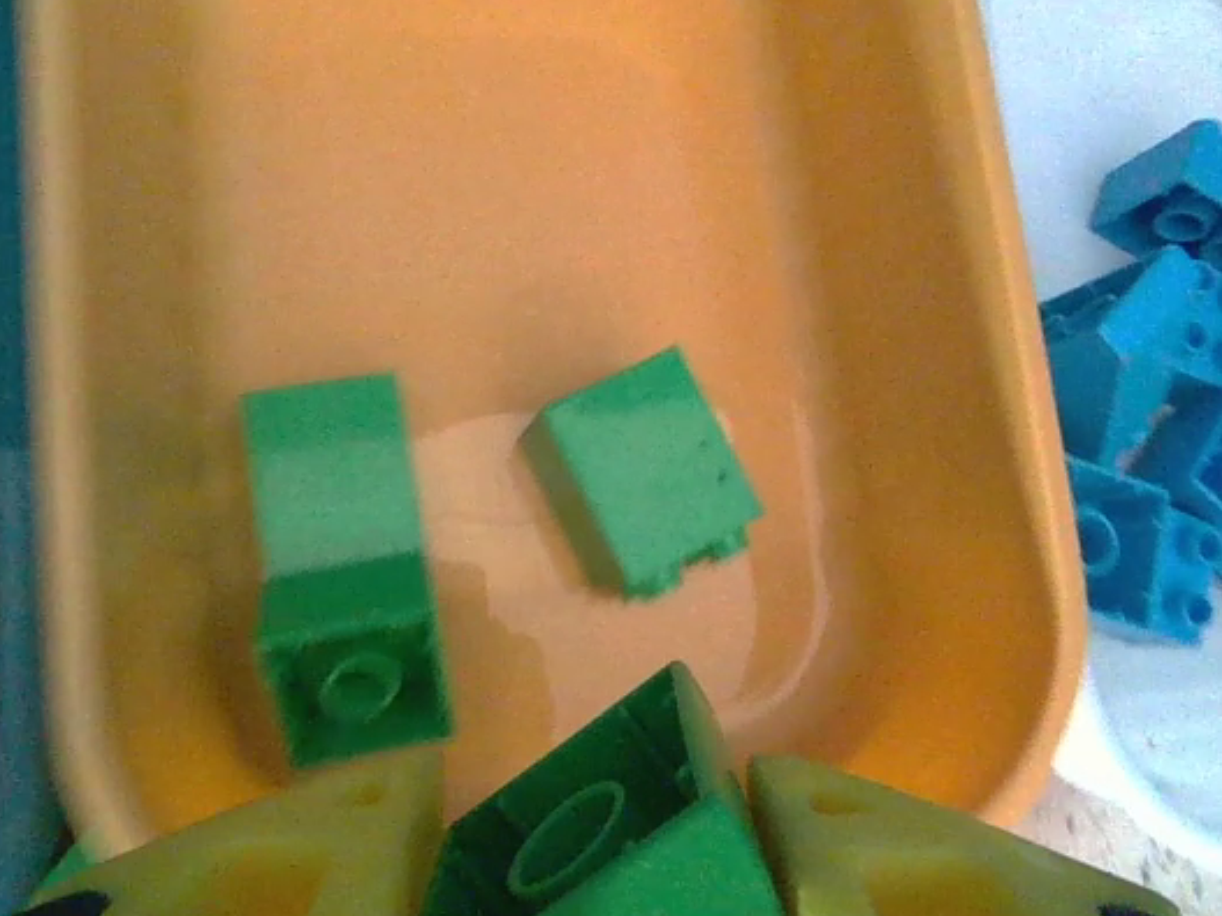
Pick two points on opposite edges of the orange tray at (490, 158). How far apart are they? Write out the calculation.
Physical size ≈ 16.5 cm
Edges: (37, 386), (1040, 349)
Size in pixels = √((1040 − 37)² + (386 − 349)²) = 1004 px
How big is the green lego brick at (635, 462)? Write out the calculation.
Physical size ≈ 3.9 cm
Edges: (596, 384), (686, 564)
Size in pixels = √((686 − 596)² + (564 − 384)²) = 201 px
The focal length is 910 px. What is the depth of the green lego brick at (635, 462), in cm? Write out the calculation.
Depth = focal length × physical size / size in pixels = 910 × 3.9 / 201 = 17.7 cm
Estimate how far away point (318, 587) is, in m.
0.170
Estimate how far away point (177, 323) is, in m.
0.174
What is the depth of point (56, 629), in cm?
12.3
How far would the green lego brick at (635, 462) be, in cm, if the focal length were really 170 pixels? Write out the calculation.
Depth = focal length × physical size / size in pixels = 170 × 3.9 / 201 = 3.3 cm
